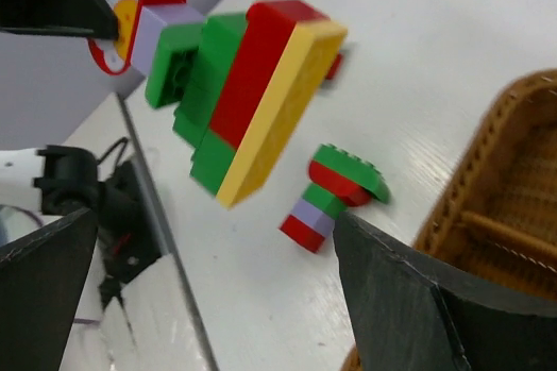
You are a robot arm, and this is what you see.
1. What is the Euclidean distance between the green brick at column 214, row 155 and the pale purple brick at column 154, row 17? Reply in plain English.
The direct distance between the green brick at column 214, row 155 and the pale purple brick at column 154, row 17 works out to 7.1 cm.
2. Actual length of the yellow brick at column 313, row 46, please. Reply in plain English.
The maximum extent of the yellow brick at column 313, row 46 is roughly 9.3 cm.
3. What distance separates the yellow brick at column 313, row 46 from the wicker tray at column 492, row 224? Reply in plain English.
A string stretched from the yellow brick at column 313, row 46 to the wicker tray at column 492, row 224 would measure 20.0 cm.
